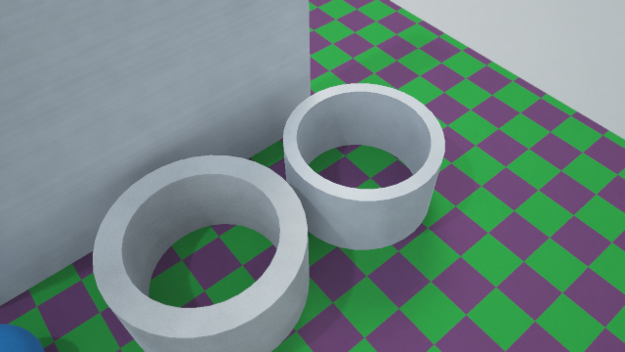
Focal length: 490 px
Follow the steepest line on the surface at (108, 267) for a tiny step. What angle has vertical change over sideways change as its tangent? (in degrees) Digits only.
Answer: 0
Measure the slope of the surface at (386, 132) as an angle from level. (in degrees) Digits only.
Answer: 90
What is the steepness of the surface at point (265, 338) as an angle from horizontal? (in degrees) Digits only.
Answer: 90
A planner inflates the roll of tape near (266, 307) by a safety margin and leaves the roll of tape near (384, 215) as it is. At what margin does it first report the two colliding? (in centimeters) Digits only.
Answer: 0.8
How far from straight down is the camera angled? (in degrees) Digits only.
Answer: 39
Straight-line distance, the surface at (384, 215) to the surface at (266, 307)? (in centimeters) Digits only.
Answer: 8.3
